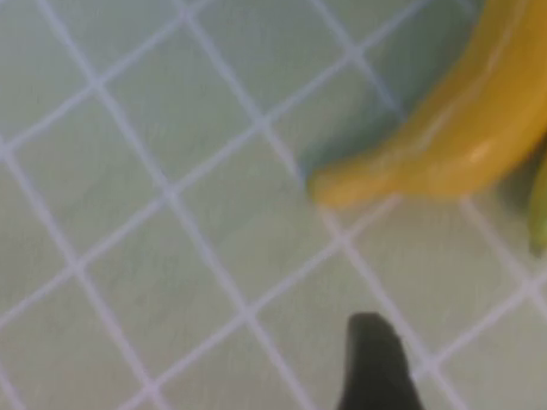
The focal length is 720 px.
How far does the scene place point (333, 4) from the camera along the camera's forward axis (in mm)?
279

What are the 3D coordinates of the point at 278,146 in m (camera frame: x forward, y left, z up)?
(0.270, -0.002, 0.022)

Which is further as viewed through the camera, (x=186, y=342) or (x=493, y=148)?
(x=186, y=342)

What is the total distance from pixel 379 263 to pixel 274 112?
2.71 inches

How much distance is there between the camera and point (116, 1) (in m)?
0.29

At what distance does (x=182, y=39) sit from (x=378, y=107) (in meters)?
0.08

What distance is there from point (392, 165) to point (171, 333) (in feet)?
0.32

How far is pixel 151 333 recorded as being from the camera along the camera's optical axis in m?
0.26

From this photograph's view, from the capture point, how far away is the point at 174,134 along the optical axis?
27.4 cm

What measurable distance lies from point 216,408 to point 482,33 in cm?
15.5

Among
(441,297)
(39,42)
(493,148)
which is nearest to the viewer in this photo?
(493,148)

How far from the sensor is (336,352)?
0.25m

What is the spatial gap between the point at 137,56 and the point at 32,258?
3.41 inches

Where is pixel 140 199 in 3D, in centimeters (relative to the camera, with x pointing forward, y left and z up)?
(26.9, 5.0, 0.2)

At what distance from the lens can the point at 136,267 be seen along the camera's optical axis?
0.867ft

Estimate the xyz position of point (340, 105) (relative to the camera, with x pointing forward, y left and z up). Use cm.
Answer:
(27.2, -2.5, 3.7)

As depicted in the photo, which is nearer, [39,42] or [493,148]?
[493,148]

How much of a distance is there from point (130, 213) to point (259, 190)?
0.05m

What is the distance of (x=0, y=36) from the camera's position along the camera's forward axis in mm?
287

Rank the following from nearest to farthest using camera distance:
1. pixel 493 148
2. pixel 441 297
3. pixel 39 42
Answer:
pixel 493 148 → pixel 441 297 → pixel 39 42

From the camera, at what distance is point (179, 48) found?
0.28 m

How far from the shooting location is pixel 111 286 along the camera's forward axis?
0.26 meters

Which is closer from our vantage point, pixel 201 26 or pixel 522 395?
pixel 522 395
